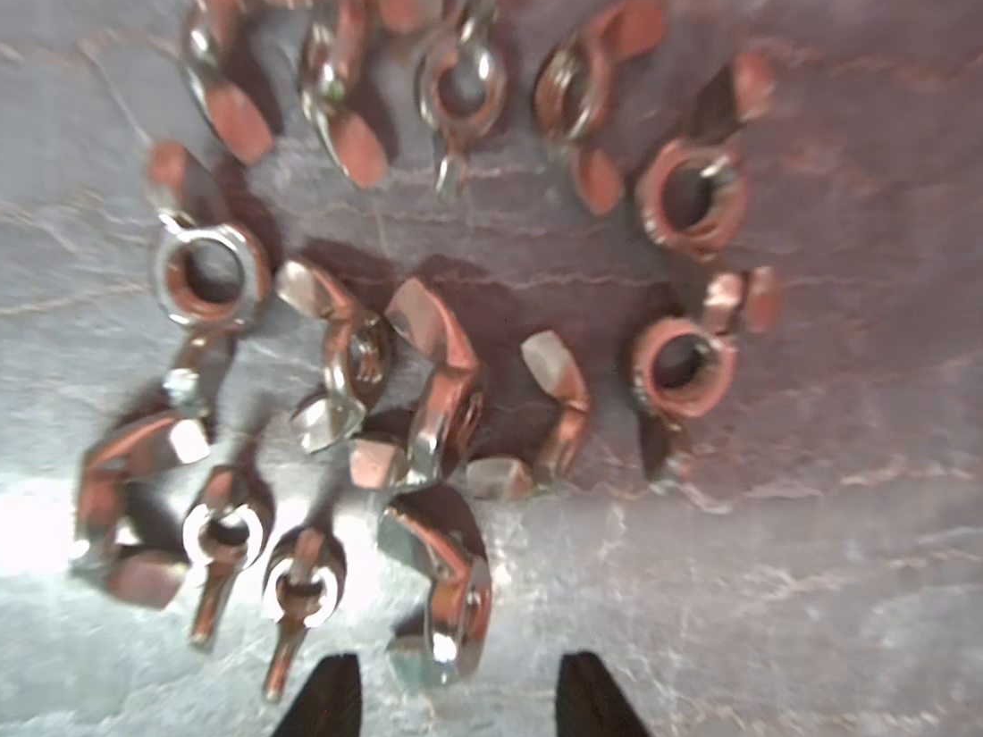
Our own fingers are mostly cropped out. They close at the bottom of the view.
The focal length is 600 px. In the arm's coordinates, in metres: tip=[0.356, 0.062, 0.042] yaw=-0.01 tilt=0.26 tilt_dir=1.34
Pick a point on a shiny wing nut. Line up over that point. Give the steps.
Shiny wing nut: at (434, 656)
Spot straight below the gripper: (447, 602)
Error right in the picture ≈ -0.003 m
Error up in the picture ≈ -0.013 m
Picture right, in the arm's axes = (cos(yaw), sin(yaw)) = (cos(-0.01), sin(-0.01)) = (1.000, -0.010)
Picture up, in the arm's axes = (-sin(yaw), cos(yaw)) = (0.010, 1.000)
Move = error right × picture right + error up × picture up = -0.003 × (1.000, -0.010) + (-0.013) × (0.010, 1.000) = (-0.003, -0.013) m
Target = tip + move = (0.356, 0.062) + (-0.003, -0.013) = (0.353, 0.049) m
Distance to move = √((-0.003)² + (-0.013)²) = 0.013 m
Lined up already (within 0.02 m)? 0.013 < 0.02, so yes
